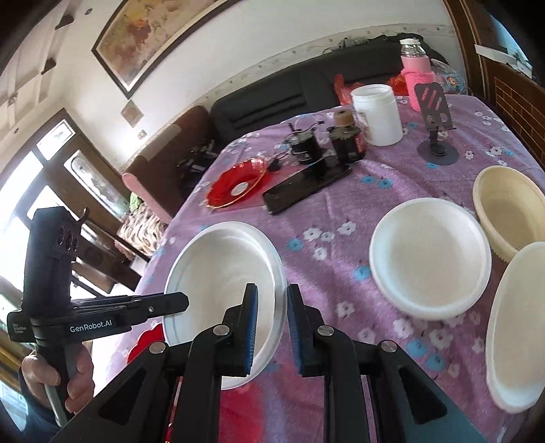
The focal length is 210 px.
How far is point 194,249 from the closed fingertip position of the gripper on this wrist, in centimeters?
9.6

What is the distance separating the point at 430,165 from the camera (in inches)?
9.93

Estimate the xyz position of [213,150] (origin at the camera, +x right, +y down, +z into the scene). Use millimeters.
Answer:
(-444, -672, 1533)

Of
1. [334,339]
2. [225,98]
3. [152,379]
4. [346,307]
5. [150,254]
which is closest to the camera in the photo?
[152,379]

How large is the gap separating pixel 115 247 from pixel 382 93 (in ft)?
11.241

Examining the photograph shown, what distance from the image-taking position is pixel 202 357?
0.060 metres

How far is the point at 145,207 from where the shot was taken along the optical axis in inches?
84.83

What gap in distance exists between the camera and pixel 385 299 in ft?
0.616

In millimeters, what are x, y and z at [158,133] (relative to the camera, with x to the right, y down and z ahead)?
(-1294, -1195, 2003)

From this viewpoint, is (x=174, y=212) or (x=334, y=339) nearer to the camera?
(x=334, y=339)

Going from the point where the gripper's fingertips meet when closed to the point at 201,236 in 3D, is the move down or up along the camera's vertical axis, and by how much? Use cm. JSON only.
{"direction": "up", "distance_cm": 3.6}

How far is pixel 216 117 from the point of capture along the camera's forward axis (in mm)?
1512

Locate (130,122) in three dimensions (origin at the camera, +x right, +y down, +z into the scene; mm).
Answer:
(-1706, -1396, 1888)

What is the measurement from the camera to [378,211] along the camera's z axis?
258mm

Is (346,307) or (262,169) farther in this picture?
(262,169)

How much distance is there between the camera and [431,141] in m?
0.266

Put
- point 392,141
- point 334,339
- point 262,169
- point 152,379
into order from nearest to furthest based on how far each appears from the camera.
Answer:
point 152,379, point 334,339, point 392,141, point 262,169

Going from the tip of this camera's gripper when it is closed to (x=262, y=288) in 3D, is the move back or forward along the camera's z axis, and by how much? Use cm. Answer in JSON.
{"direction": "forward", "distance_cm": 2.7}

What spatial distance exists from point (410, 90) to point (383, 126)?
0.182 m

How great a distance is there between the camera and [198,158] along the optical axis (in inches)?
55.70

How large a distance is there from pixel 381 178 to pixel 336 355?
30.3 cm

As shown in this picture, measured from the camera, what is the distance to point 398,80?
632mm

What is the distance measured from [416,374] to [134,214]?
2.889m

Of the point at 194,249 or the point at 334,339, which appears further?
the point at 194,249

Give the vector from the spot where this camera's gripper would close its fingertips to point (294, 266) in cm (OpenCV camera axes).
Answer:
(3.3, 0.6, 14.7)

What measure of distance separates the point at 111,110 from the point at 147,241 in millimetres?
1825

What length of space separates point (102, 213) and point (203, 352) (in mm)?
3430
